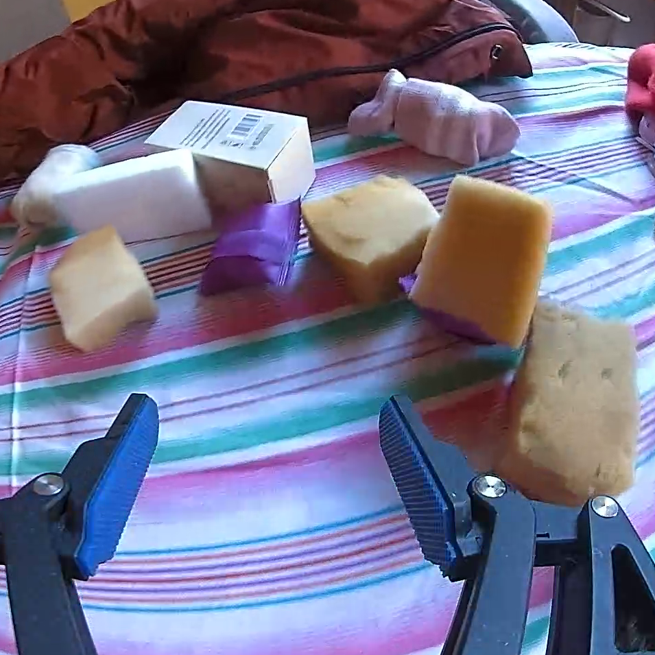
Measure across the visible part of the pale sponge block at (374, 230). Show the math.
True span ~ 6.3 cm
Edge pixels: (358, 184), (397, 294)
Span in pixels = sqrt((397 - 358)**2 + (294 - 184)**2) = 117 px
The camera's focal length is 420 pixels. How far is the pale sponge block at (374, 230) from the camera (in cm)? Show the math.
Depth = focal length * true span / span in pixels = 420 * 6.3 / 117 = 22.6 cm
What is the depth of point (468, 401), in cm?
17.9
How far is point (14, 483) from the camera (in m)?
0.197
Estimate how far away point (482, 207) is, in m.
0.133
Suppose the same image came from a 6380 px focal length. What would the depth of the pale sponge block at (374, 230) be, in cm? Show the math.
Depth = focal length * true span / span in pixels = 6380 * 6.3 / 117 = 343.5 cm
